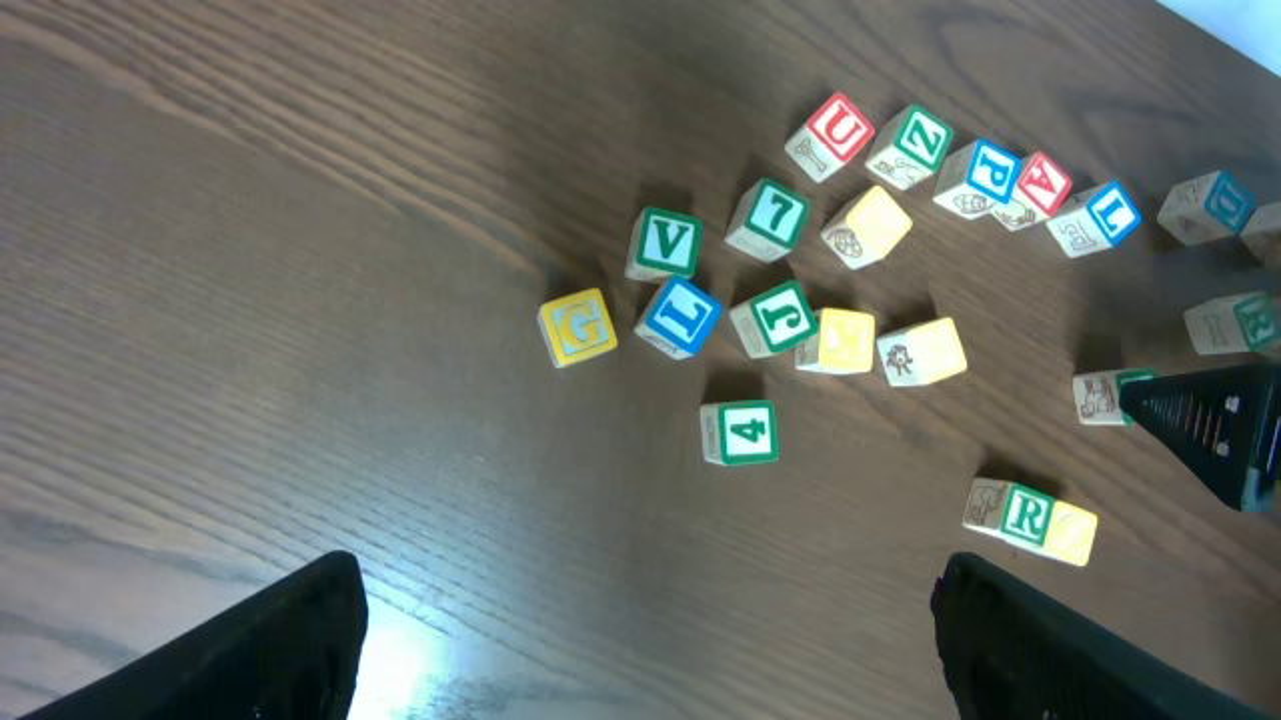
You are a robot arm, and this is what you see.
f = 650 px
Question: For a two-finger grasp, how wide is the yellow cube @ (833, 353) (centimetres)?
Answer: 3.5

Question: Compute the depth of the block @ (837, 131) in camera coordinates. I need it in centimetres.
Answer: 34.6

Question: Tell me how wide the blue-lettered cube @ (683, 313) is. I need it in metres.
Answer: 0.034

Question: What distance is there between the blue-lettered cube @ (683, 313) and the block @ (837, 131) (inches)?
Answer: 5.2

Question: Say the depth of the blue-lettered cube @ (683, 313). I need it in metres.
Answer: 0.320

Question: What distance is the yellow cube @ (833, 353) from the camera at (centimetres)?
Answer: 33.6

